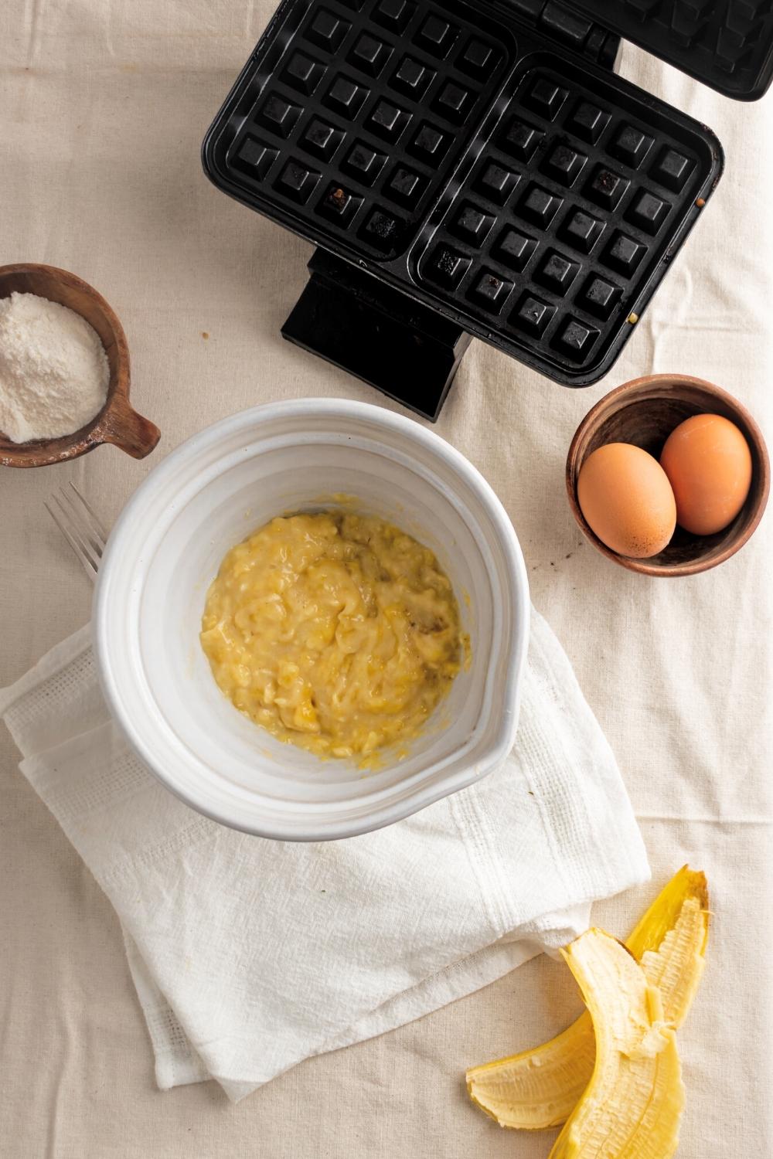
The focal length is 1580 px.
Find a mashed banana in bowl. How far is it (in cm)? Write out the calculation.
Pixel: (333, 633)
Opposite edges: (215, 579), (448, 684)
Size in the image = √((448 − 215)² + (684 − 579)²) = 256 px
Real size ≈ 11.9 cm
Distance from the camera = focal length × real size ÷ size in the image = 1580 × 11.9 ÷ 256 = 73.4 cm
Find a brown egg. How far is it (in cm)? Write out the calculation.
Pixel: (707, 472)
Opposite edges: (706, 415), (710, 535)
Size in the image = √((710 − 706)² + (535 − 415)²) = 120 px
Real size ≈ 5.9 cm
Distance from the camera = focal length × real size ÷ size in the image = 1580 × 5.9 ÷ 120 = 77.7 cm
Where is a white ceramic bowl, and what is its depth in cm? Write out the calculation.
Pixel: (195, 552)
Opposite edges: (206, 813), (396, 416)
Size in the image = √((396 − 206)² + (813 − 416)²) = 440 px
Real size ≈ 19.6 cm
Distance from the camera = focal length × real size ÷ size in the image = 1580 × 19.6 ÷ 440 = 70.4 cm
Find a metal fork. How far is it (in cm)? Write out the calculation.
Pixel: (79, 526)
Opposite edges: (59, 488), (95, 577)
Size in the image = √((95 − 59)² + (577 − 488)²) = 96 px
Real size ≈ 4.9 cm
Distance from the camera = focal length × real size ÷ size in the image = 1580 × 4.9 ÷ 96 = 80.6 cm
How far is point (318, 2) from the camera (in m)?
0.773
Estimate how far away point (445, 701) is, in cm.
72.3
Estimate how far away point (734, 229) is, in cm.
83.8
